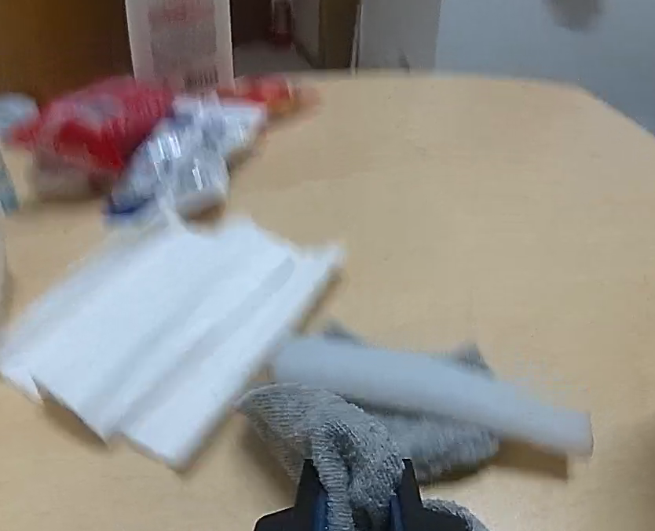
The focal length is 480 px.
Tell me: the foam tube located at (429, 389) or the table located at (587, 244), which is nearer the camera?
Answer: foam tube
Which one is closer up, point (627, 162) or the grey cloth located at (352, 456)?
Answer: grey cloth located at (352, 456)
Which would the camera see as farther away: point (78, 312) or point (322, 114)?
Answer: point (322, 114)
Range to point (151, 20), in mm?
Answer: 321
